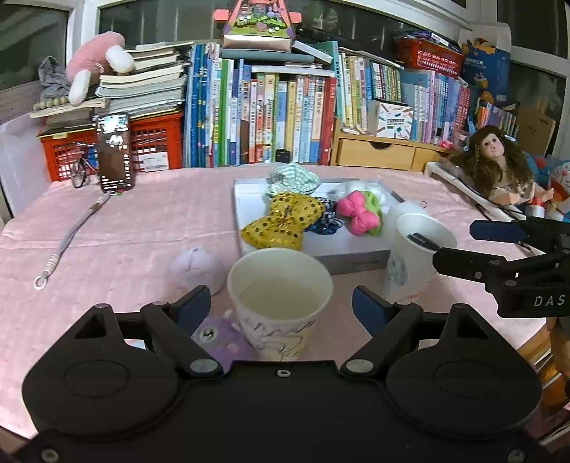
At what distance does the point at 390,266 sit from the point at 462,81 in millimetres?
784

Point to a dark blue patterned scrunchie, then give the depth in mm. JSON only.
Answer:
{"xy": [326, 221], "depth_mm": 380}

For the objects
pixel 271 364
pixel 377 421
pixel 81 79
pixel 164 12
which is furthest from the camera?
pixel 164 12

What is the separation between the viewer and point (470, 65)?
0.612 m

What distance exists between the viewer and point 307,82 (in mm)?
575

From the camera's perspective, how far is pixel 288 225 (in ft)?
1.107

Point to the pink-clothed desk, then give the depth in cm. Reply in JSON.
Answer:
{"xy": [143, 242], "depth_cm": 34.0}

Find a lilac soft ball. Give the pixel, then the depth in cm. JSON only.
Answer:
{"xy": [196, 267], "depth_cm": 26.1}

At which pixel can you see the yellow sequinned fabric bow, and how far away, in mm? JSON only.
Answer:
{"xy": [281, 221], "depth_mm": 346}

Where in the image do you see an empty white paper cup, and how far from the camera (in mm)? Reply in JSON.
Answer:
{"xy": [281, 303], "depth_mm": 213}

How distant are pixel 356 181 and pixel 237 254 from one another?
247 mm

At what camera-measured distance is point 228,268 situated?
1.035 ft

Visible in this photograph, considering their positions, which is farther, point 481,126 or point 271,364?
point 481,126

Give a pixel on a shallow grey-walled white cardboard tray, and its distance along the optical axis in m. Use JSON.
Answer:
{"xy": [356, 256], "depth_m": 0.307}

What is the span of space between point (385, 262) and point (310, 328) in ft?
0.620

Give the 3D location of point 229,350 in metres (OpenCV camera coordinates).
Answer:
(-0.040, 0.095, 0.182)

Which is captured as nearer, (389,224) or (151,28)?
(389,224)

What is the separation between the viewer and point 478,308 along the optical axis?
27.3cm

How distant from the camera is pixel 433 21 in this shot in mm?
612

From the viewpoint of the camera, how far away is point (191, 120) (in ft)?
1.754

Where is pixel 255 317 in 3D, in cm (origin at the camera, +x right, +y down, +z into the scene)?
(-1.8, 5.9, 16.0)

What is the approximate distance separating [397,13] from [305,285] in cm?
91.3

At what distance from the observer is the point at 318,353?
227mm
